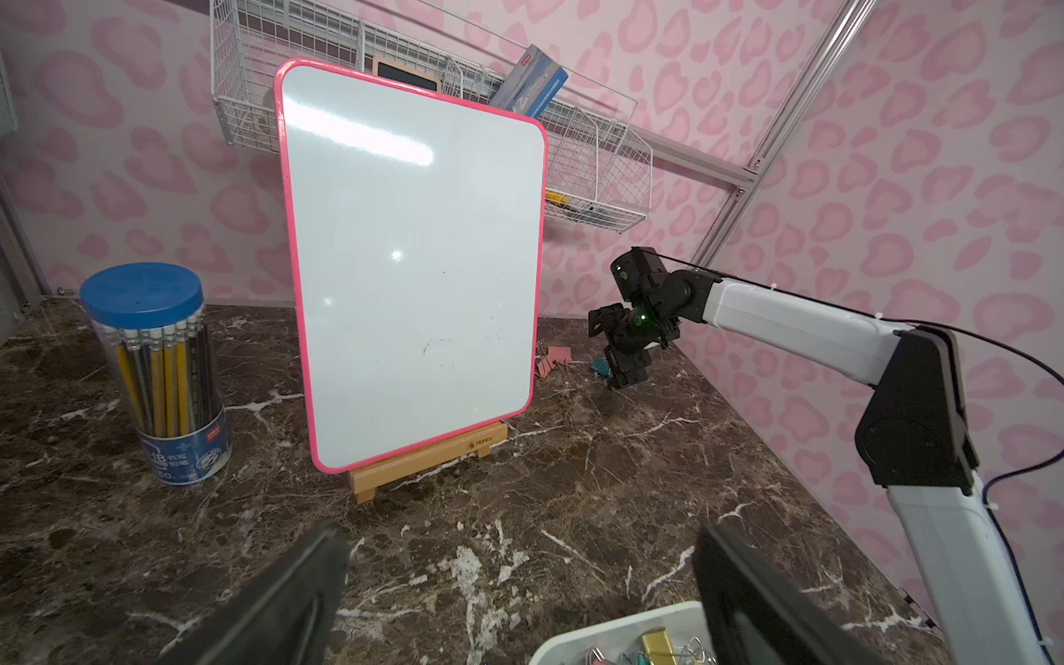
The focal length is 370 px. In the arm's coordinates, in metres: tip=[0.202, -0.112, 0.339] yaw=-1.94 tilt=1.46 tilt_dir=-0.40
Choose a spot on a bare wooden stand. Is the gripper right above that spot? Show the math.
Bare wooden stand: at (378, 474)
Where the gripper would land: below the picture
Gap right in the picture ~ -0.072 m
Gap up in the picture ~ 0.193 m
Picture right, in the arm's axes = (cos(yaw), sin(yaw)) = (cos(-1.94), sin(-1.94)) = (-0.361, -0.933)
Picture up, in the arm's axes = (-sin(yaw), cos(yaw)) = (0.933, -0.361)
Move = gap right * picture right + gap up * picture up = -0.072 * (-0.361, -0.933) + 0.193 * (0.933, -0.361) = (0.206, -0.002) m
New position = tip + move = (0.202, -0.112) + (0.206, -0.002) = (0.408, -0.114) m
Length of the move = sqrt(0.206**2 + (-0.002)**2) = 0.206 m
Lined up (within 0.02 m)? 0.206 >= 0.02, so no
